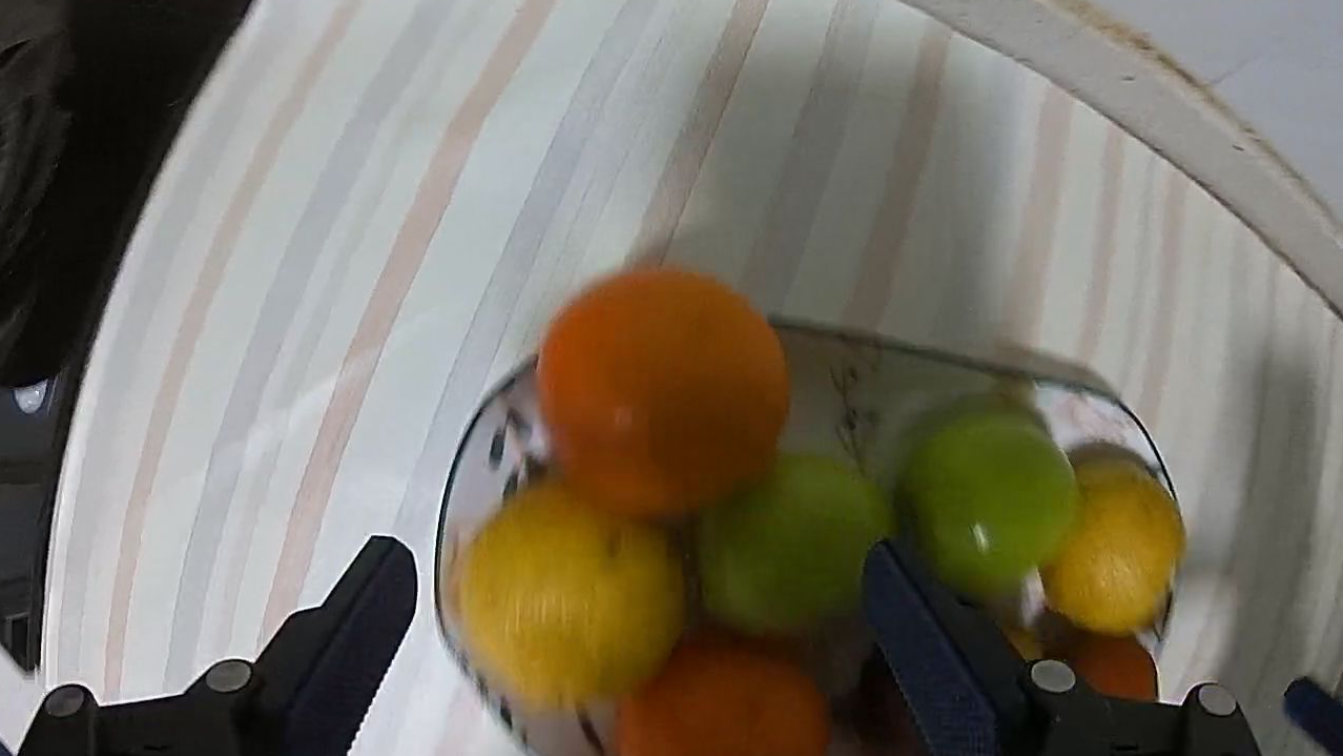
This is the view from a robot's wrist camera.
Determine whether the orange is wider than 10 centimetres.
no

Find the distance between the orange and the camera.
14.2 centimetres

